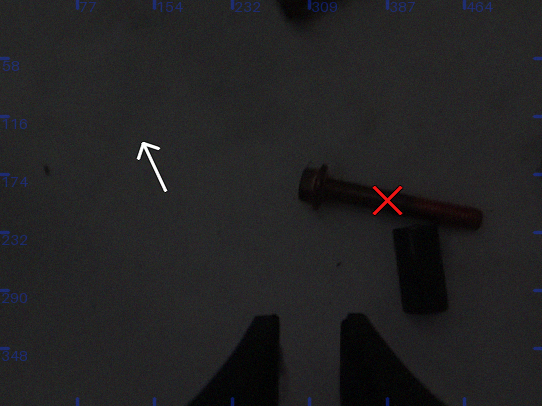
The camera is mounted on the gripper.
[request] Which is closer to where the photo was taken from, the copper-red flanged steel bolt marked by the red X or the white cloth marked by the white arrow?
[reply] The copper-red flanged steel bolt
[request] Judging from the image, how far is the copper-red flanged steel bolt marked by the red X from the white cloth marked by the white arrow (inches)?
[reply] 4.6 inches
